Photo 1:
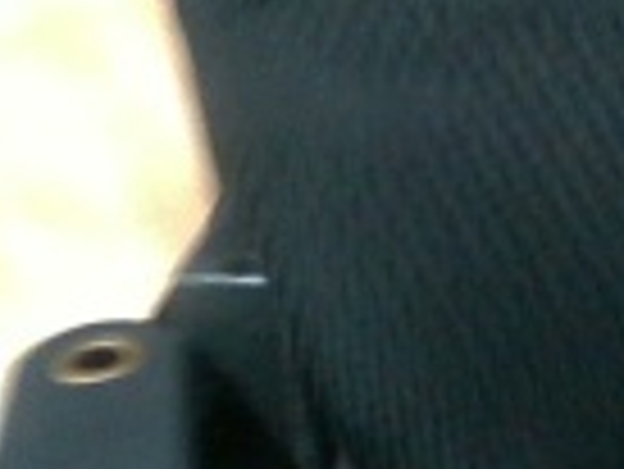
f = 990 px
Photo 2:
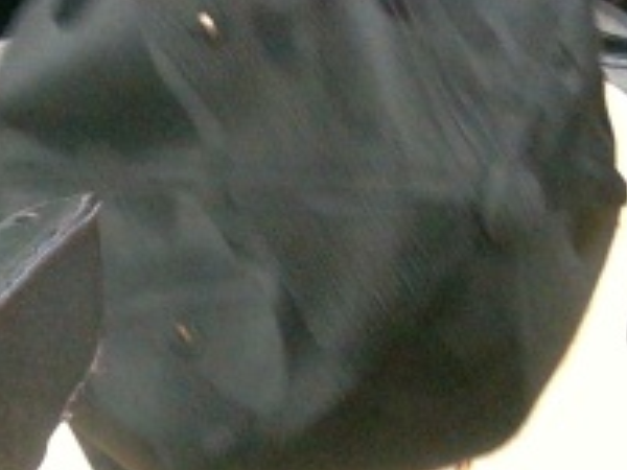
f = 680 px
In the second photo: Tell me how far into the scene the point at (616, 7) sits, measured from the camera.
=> 164.3 centimetres
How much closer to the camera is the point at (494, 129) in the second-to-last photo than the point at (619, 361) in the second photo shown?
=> 28.9 centimetres
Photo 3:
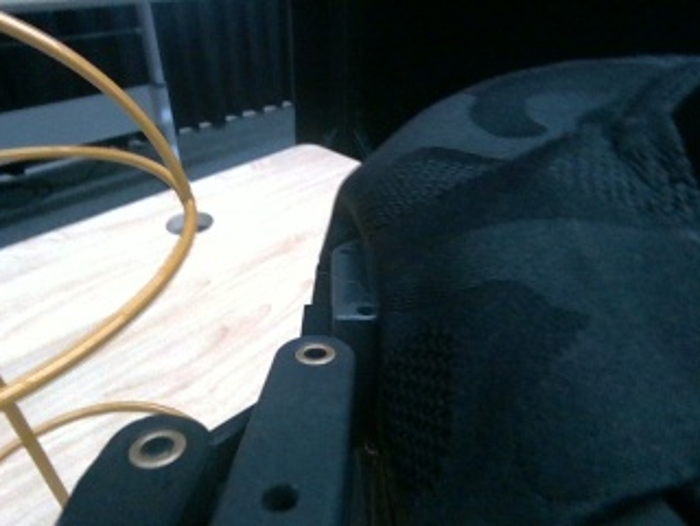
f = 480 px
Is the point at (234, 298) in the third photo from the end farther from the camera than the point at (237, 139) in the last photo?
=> no
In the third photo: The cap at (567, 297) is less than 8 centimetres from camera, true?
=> yes
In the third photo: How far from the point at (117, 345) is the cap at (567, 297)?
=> 36.2 centimetres
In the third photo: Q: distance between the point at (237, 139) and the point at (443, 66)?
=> 125.1 centimetres
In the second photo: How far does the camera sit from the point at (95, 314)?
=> 9.6 centimetres
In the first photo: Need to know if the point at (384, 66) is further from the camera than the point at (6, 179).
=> no
